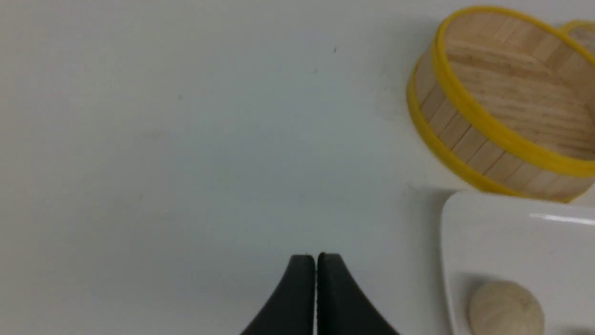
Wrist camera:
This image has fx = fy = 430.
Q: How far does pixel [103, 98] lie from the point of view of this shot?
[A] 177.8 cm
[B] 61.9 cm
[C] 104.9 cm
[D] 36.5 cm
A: D
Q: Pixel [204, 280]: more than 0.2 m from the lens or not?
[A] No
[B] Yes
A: B
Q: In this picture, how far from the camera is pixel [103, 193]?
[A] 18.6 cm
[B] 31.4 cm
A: B
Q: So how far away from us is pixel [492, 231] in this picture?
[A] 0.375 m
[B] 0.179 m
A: A
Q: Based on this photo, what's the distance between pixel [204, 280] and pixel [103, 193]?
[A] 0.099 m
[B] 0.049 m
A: A
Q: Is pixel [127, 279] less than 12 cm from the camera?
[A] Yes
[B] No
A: B
